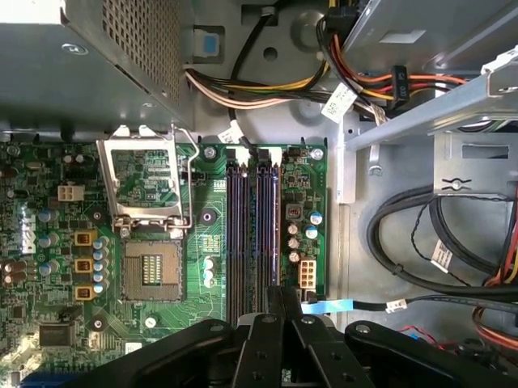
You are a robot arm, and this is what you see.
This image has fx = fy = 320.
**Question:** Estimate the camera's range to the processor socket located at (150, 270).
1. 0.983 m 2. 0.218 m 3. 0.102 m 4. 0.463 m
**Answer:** 2

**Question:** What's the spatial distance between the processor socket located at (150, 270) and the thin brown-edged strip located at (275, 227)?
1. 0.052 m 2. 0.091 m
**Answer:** 2

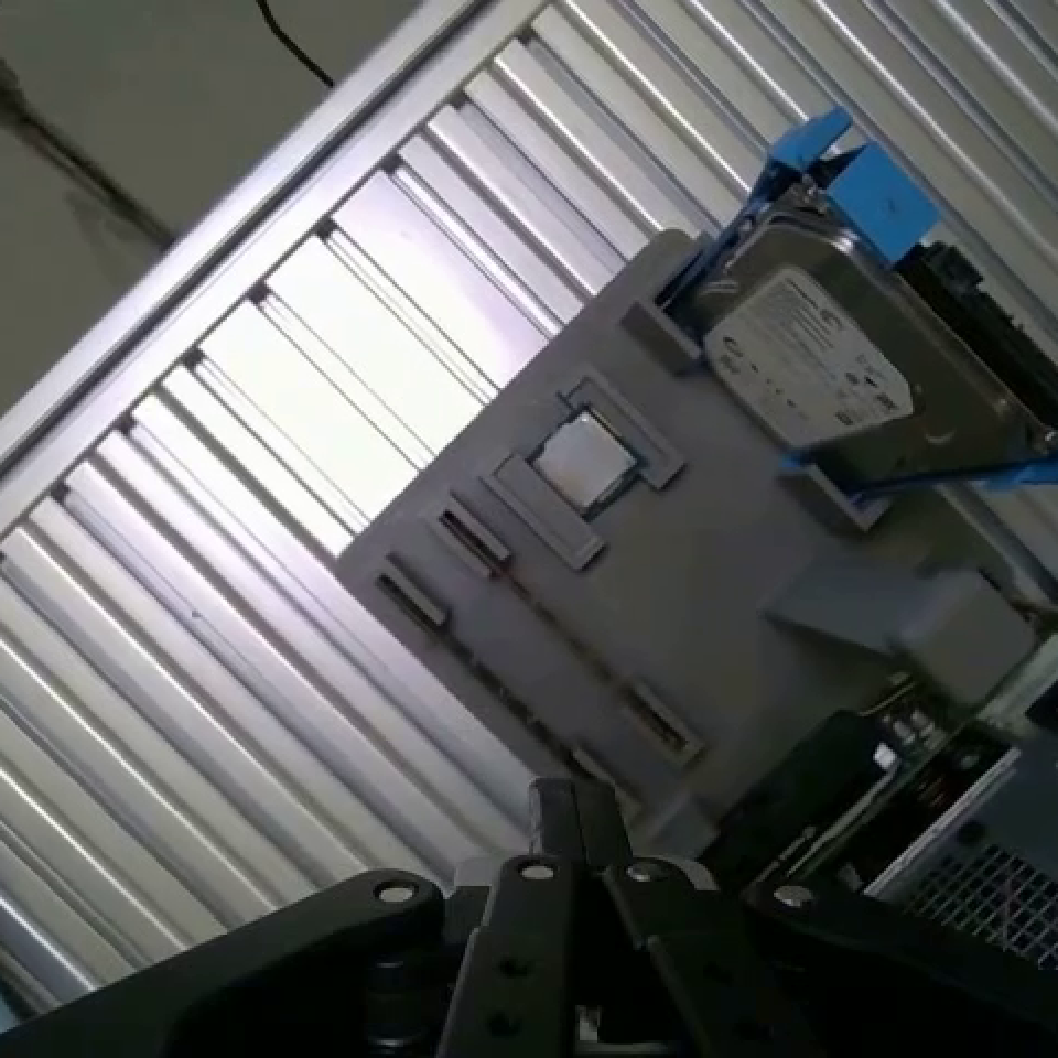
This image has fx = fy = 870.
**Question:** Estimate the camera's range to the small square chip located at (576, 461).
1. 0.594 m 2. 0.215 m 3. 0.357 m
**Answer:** 3

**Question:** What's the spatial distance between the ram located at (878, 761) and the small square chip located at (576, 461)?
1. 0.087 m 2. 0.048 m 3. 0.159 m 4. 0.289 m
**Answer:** 3

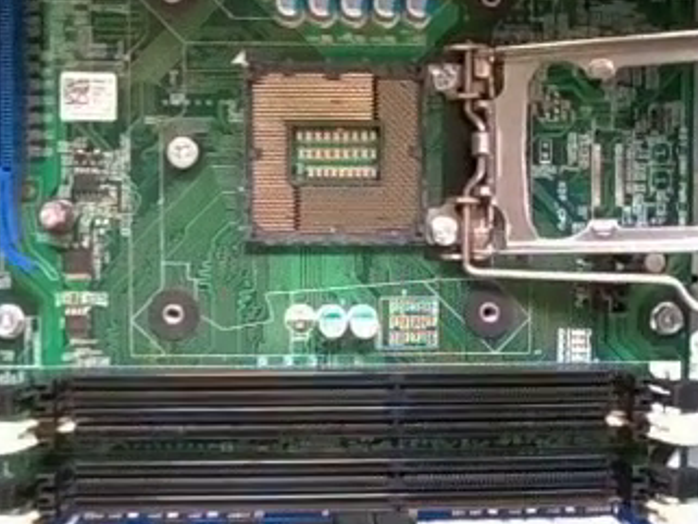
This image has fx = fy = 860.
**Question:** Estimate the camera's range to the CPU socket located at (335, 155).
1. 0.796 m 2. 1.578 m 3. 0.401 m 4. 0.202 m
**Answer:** 4

